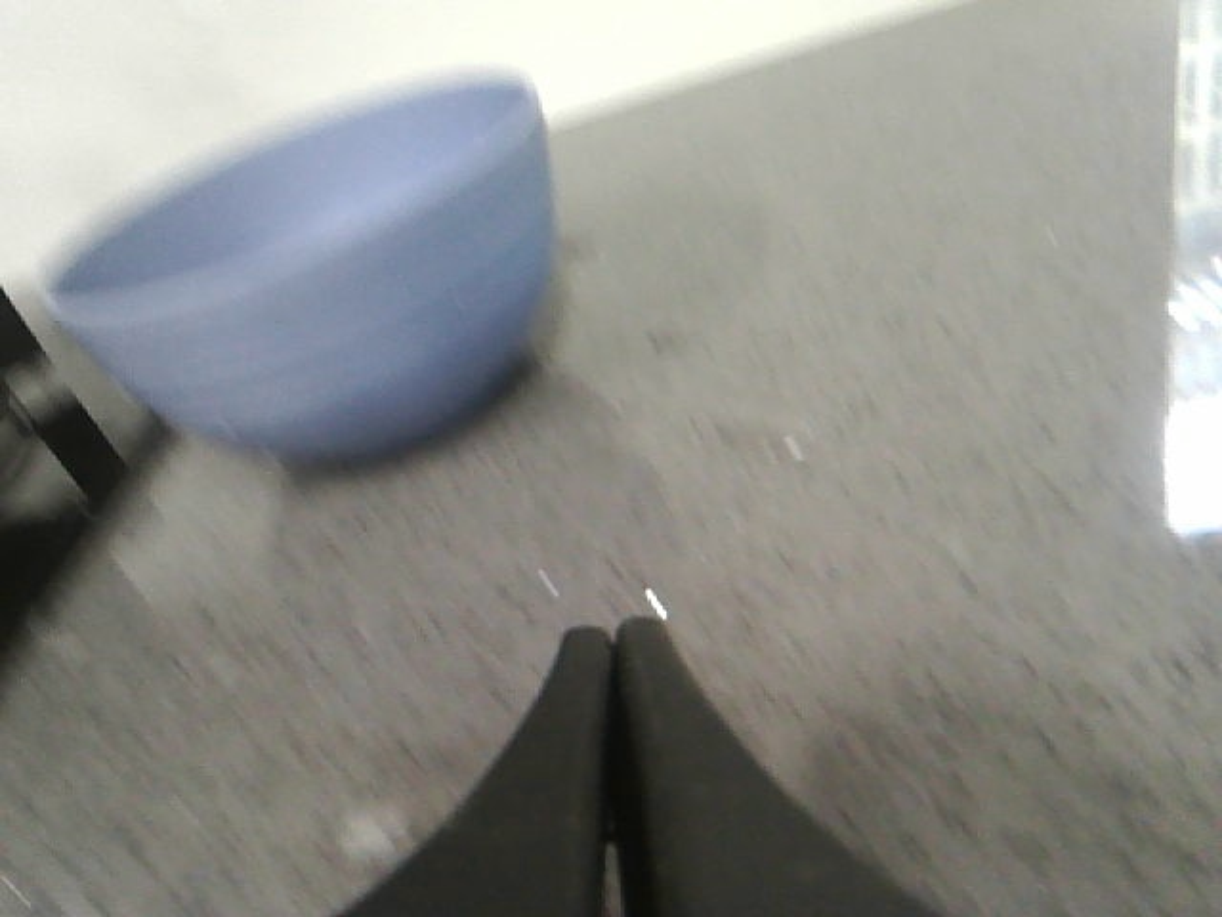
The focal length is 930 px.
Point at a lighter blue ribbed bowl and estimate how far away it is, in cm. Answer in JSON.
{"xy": [327, 285], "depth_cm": 21.2}
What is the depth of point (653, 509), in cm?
22.5
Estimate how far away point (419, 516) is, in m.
0.252
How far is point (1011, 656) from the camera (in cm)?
16.3
